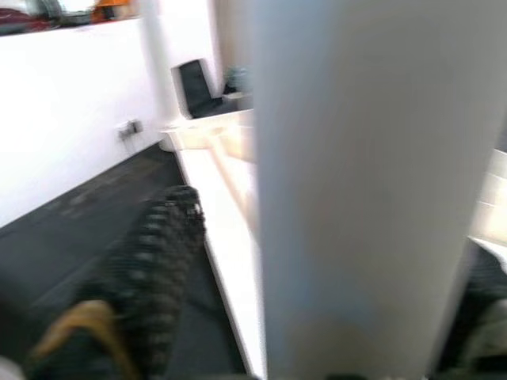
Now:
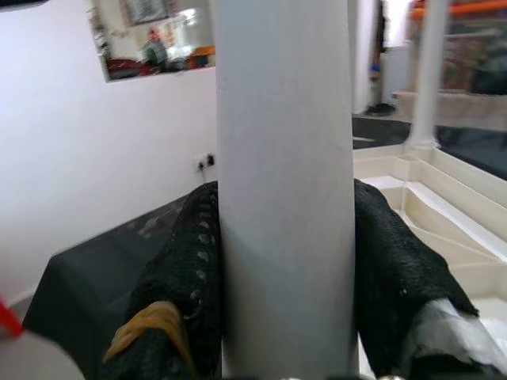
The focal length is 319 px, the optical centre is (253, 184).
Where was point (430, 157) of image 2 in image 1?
hidden
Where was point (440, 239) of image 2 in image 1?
hidden
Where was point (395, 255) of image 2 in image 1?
on the gripper
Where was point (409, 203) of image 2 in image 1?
hidden
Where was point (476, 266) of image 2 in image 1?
hidden
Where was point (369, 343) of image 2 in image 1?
on the gripper
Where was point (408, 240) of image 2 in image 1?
on the gripper
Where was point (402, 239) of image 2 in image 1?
on the gripper
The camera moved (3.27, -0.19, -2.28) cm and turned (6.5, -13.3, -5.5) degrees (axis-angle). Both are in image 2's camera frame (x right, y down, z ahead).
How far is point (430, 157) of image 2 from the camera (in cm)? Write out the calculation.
In image 1: hidden, so can't triangulate
Estimated depth ≈ 52.8 cm
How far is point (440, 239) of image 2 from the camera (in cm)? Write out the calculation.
In image 1: hidden, so can't triangulate
Estimated depth ≈ 31.7 cm
